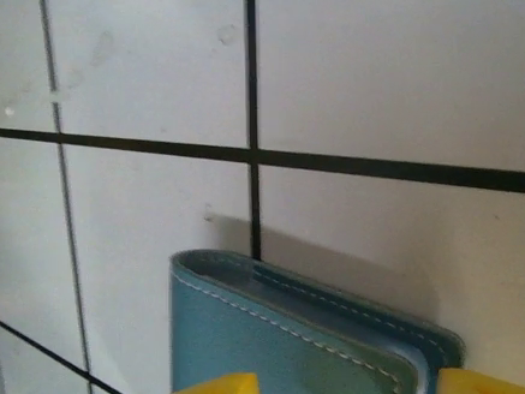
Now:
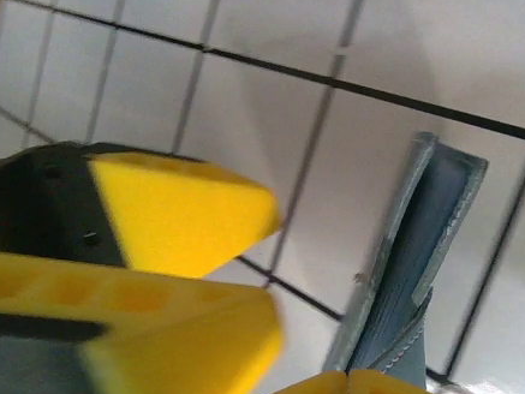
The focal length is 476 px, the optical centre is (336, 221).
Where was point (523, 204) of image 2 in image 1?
[262, 250]
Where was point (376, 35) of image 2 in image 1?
[74, 68]
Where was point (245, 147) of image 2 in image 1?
[22, 234]
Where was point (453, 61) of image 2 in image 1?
[146, 79]
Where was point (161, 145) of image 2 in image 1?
out of view
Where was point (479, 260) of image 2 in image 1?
hidden
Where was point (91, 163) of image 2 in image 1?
out of view
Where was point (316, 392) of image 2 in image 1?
on the gripper
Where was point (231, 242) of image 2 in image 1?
out of view
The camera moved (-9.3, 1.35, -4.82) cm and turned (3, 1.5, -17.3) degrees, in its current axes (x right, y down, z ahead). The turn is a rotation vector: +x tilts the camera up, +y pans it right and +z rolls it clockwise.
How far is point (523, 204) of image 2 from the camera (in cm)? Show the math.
Match in image 1: (262, 250)
Lens distortion: small
Without the rotation = (262, 250) rotated by (-3, -1.5, 17.3) degrees = (240, 249)
Disparity in x = 240 - 523 = -283 px
Pixels from centre = 240 - 336 = -96 px
Depth = (focal length * move right - pixels from centre * move ahead) / disparity = (476 * (-9.3) - (-96) * (-4.82)) / (-283) = (-4426.8 - 462.72) / (-283) = -4889.52 / (-283) = 17.3 cm
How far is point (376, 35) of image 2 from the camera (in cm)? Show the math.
Match in image 1: (74, 68)
Lens distortion: small
Without the rotation = (74, 68) rotated by (-3, -1.5, 17.3) degrees = (117, 21)
Disparity in x = 117 - 376 = -259 px
Pixels from centre = 117 - 336 = -219 px
Depth = (focal length * move right - pixels from centre * move ahead) / disparity = (476 * (-9.3) - (-219) * (-4.82)) / (-259) = (-4426.8 - 1055.58) / (-259) = -5482.38 / (-259) = 21.2 cm
